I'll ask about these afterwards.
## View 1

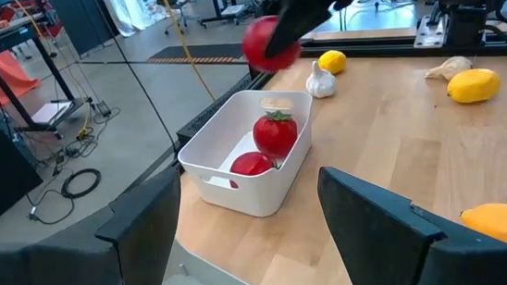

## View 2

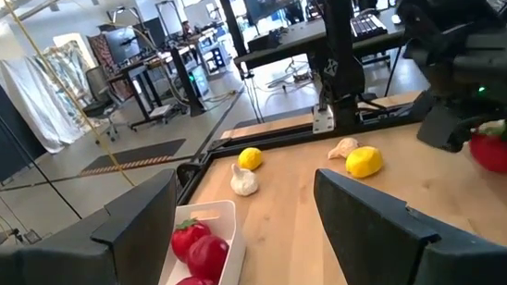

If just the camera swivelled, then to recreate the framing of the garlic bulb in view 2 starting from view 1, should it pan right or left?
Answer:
Right
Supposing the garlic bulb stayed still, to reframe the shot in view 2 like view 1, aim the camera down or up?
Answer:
Down
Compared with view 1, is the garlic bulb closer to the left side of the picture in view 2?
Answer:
Yes
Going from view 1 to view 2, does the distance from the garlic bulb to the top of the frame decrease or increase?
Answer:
Increase
